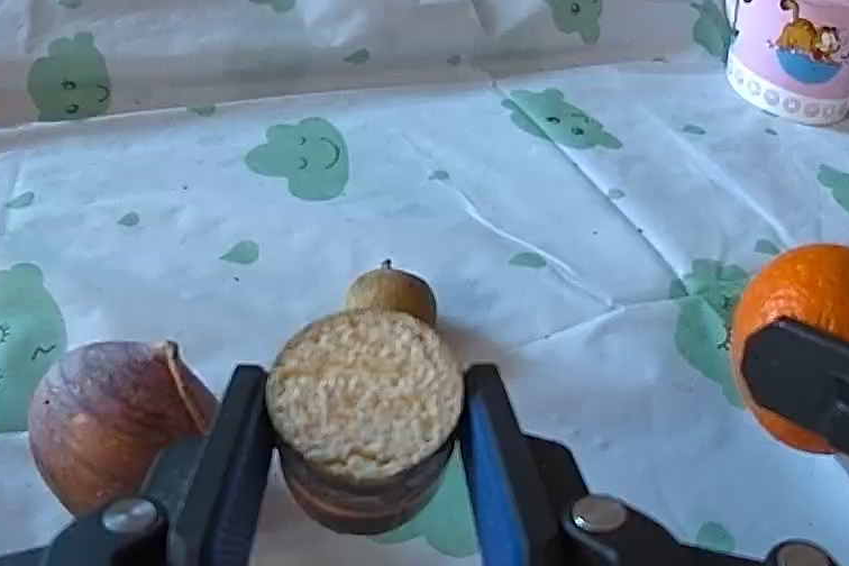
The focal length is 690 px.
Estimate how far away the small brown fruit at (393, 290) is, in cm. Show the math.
Physical size: about 2.5 cm
Edge pixels: (353, 282), (435, 299)
Size in the image = sqrt((435 - 353)^2 + (299 - 282)^2) = 84 px
Distance = focal length * physical size / size in the image = 690 * 2.5 / 84 = 20.5 cm
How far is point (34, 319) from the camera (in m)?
0.211
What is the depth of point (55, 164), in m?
0.289
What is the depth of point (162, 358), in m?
0.146
